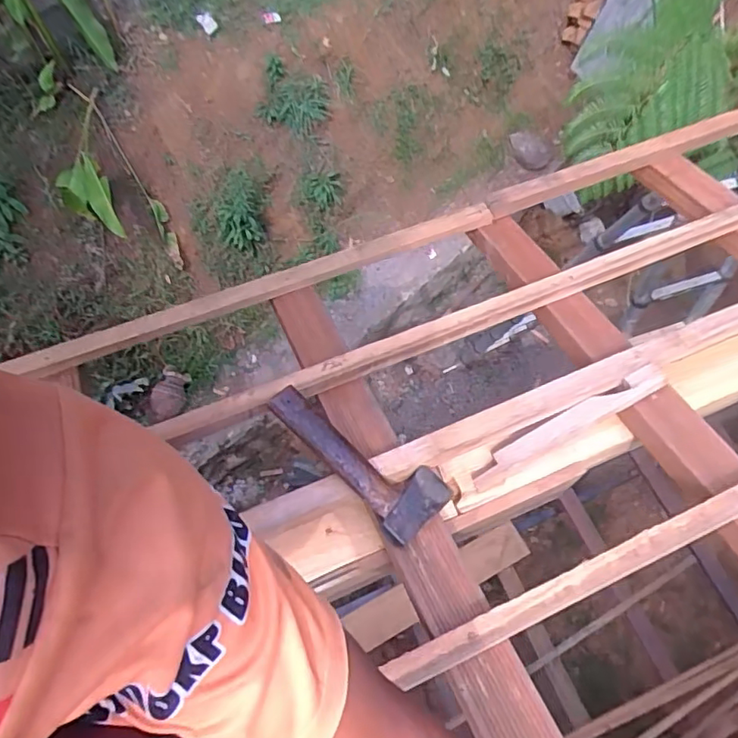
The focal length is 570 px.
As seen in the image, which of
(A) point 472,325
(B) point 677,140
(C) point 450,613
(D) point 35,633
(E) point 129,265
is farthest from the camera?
(E) point 129,265

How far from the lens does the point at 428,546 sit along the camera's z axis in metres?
0.64

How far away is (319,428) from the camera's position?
0.65m

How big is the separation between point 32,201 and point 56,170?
16.3 centimetres

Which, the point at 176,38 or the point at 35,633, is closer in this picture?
the point at 35,633

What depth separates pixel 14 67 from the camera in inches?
88.02

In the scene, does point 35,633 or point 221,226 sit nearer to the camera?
point 35,633

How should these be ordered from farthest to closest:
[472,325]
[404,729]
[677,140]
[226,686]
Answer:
1. [677,140]
2. [472,325]
3. [404,729]
4. [226,686]

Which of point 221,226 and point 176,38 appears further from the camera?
point 221,226

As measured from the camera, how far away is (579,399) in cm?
73.7

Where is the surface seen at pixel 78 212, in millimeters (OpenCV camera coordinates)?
(-1261, -679, 2456)

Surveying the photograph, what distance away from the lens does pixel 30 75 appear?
2270 mm

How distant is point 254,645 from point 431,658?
34.8 centimetres

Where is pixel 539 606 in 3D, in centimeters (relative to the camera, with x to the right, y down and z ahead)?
(17.5, 24.5, 58.3)

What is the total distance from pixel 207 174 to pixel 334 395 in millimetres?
2205

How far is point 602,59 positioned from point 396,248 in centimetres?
204.3

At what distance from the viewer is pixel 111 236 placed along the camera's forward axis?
257.6 cm

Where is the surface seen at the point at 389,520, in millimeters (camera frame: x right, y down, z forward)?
(23, 168, 629)

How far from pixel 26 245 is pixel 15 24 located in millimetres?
837

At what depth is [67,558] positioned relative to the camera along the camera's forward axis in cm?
19.1

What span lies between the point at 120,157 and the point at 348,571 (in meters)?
2.46

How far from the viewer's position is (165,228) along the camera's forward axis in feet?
9.02

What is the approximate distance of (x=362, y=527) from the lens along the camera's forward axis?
706mm
